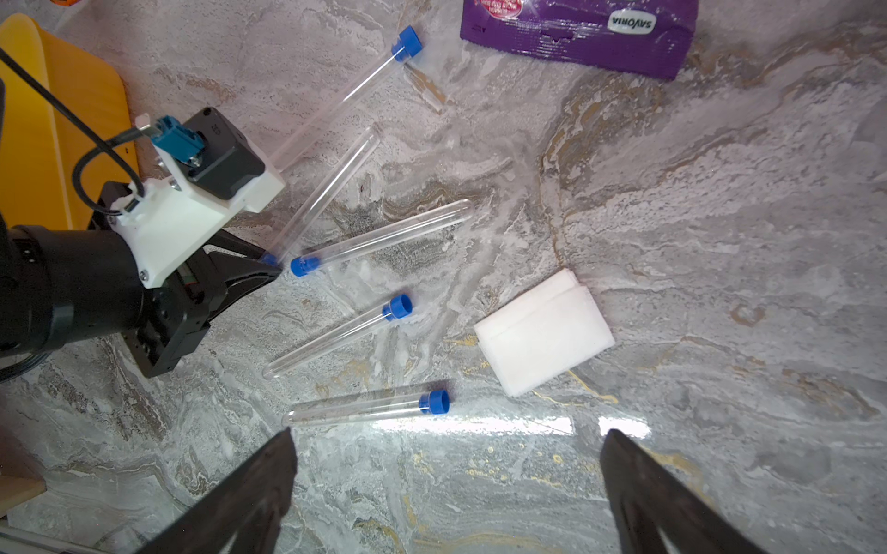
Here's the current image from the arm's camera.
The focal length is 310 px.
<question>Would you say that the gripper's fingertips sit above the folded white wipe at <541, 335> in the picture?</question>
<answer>No.</answer>
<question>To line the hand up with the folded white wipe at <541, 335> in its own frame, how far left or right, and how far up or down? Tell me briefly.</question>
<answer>It's 6.2 centimeters right and 3.7 centimeters down.</answer>
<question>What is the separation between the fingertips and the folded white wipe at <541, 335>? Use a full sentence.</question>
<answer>Measured at the fingertips, my distance to the folded white wipe at <541, 335> is 12.5 centimeters.</answer>
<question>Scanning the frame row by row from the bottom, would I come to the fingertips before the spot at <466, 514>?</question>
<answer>No.</answer>
